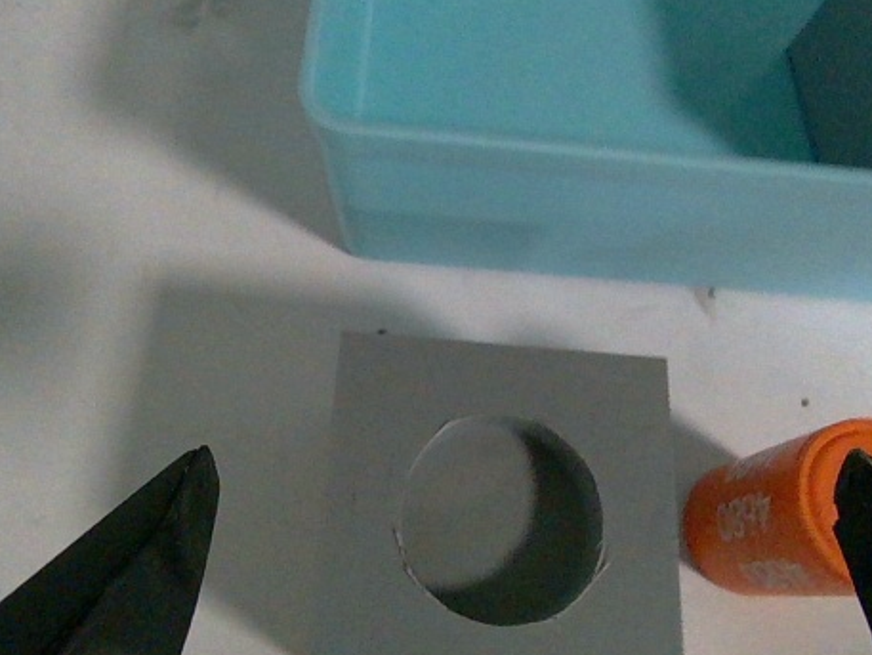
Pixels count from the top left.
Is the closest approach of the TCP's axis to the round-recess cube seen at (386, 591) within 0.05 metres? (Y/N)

N

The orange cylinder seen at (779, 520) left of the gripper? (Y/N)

N

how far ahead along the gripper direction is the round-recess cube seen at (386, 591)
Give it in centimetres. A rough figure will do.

4 centimetres

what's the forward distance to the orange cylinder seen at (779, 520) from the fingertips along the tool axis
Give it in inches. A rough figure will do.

3 inches

